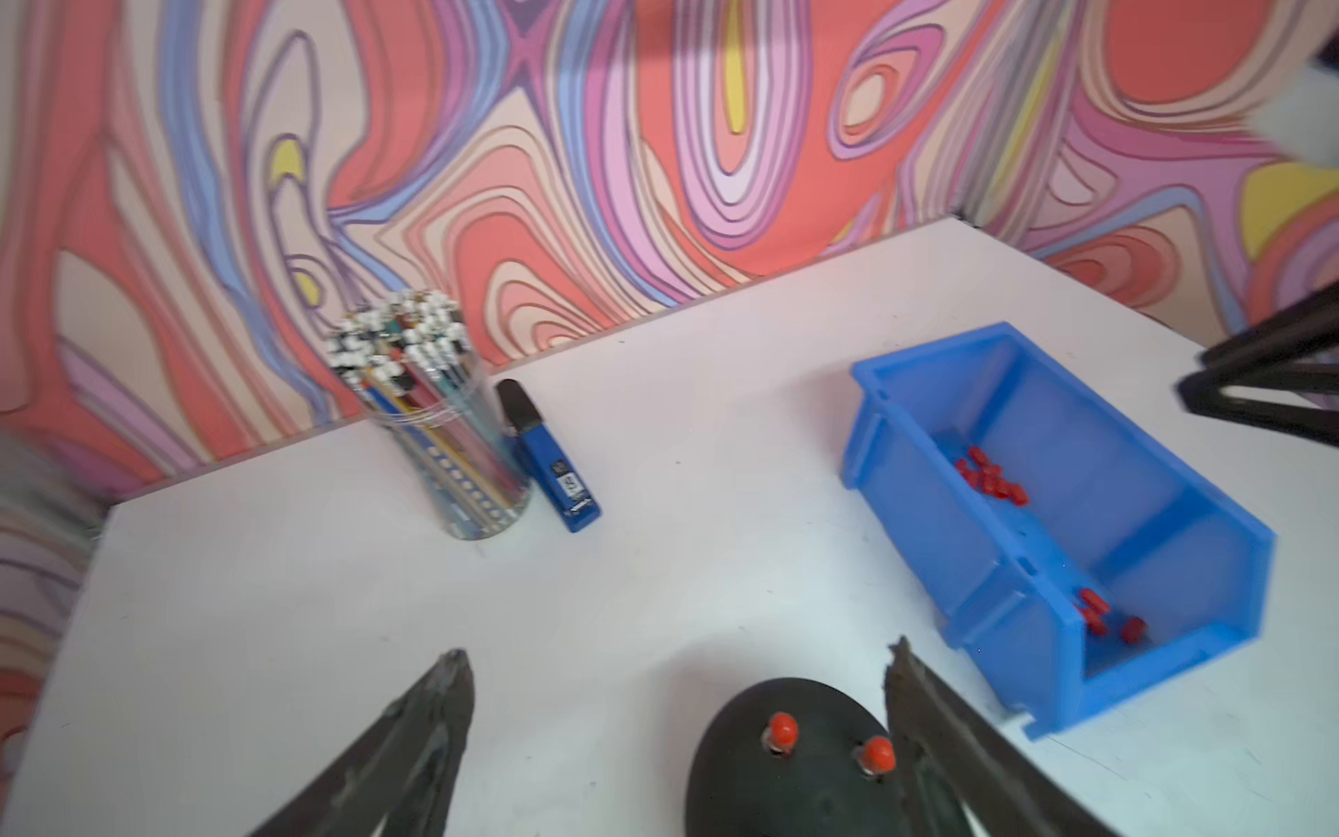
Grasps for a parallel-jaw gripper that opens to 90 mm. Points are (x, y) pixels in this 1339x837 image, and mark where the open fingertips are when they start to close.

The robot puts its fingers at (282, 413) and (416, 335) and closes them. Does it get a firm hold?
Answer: No

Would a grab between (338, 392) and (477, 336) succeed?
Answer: Yes

